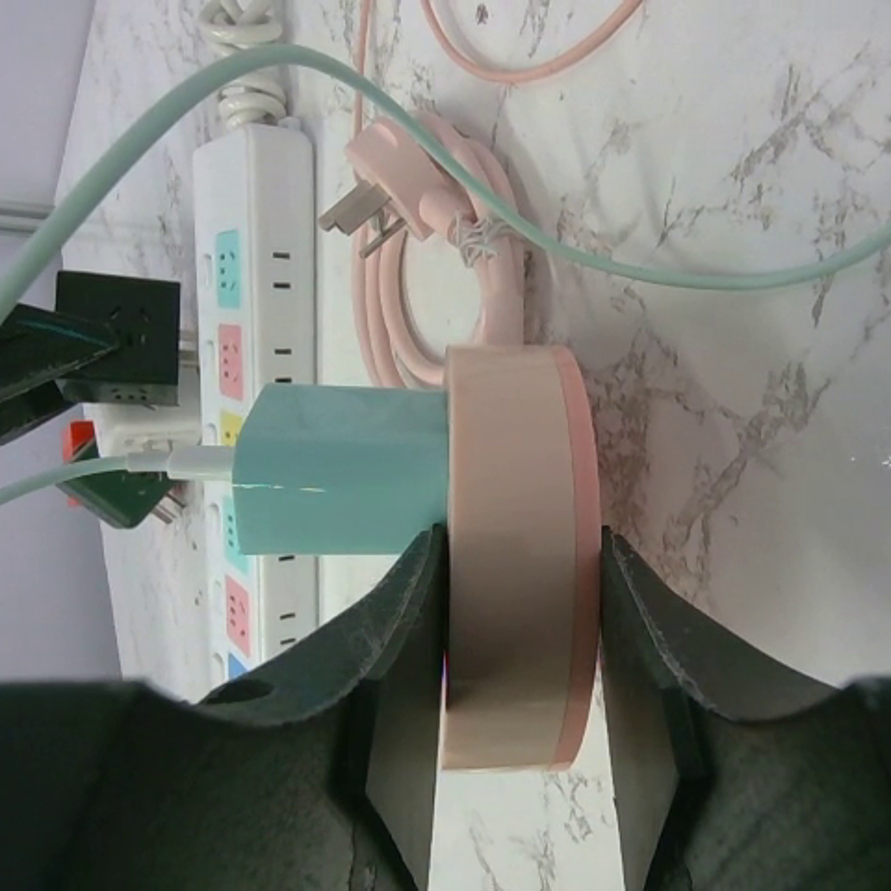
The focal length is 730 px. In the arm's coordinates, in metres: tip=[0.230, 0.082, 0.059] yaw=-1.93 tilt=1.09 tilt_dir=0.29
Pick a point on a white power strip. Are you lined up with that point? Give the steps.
White power strip: at (255, 190)
Spot straight below the gripper: (683, 517)
Offset right in the picture ≈ -0.203 m
Offset up in the picture ≈ 0.118 m
Picture right, in the arm's axes = (cos(yaw), sin(yaw)) = (cos(-1.93), sin(-1.93)) = (-0.352, -0.936)
Picture up, in the arm's axes = (-sin(yaw), cos(yaw)) = (0.936, -0.352)
Move = offset right * picture right + offset up * picture up = -0.203 * (-0.352, -0.936) + 0.118 * (0.936, -0.352) = (0.182, 0.148) m
Target = tip + move = (0.230, 0.082) + (0.182, 0.148) = (0.412, 0.230) m
Length of the move = sqrt(0.182^2 + 0.148^2) = 0.235 m
Lined up (within 0.02 m)? 0.235 >= 0.02, so no
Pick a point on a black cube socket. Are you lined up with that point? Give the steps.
Black cube socket: at (140, 307)
Spot straight below the gripper: (683, 517)
Offset right in the picture ≈ -0.332 m
Offset up in the picture ≈ 0.078 m
Picture right, in the arm's axes = (cos(yaw), sin(yaw)) = (cos(-1.93), sin(-1.93)) = (-0.352, -0.936)
Picture up, in the arm's axes = (-sin(yaw), cos(yaw)) = (0.936, -0.352)
Move = offset right * picture right + offset up * picture up = -0.332 * (-0.352, -0.936) + 0.078 * (0.936, -0.352) = (0.190, 0.283) m
Target = tip + move = (0.230, 0.082) + (0.190, 0.283) = (0.420, 0.365) m
Length of the move = sqrt(0.190^2 + 0.283^2) = 0.341 m
Lined up (within 0.02 m)? 0.341 >= 0.02, so no
